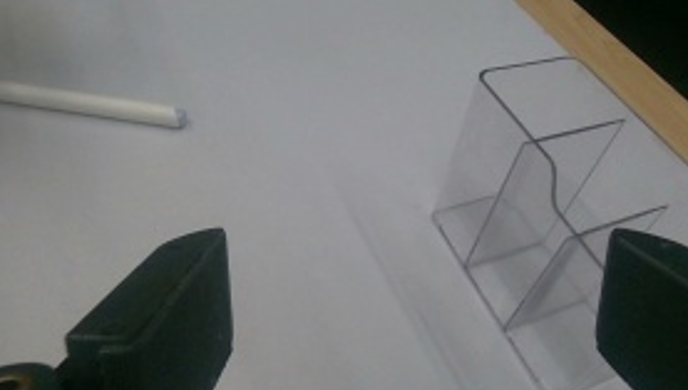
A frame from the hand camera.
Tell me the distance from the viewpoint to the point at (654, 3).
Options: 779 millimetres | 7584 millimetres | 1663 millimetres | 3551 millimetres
1663 millimetres
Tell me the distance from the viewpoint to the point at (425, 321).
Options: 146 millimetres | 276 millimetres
276 millimetres
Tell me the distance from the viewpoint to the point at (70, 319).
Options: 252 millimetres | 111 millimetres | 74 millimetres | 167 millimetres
252 millimetres
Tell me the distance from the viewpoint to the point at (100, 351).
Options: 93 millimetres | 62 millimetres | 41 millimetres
62 millimetres
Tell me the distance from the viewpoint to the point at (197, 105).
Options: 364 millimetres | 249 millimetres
364 millimetres
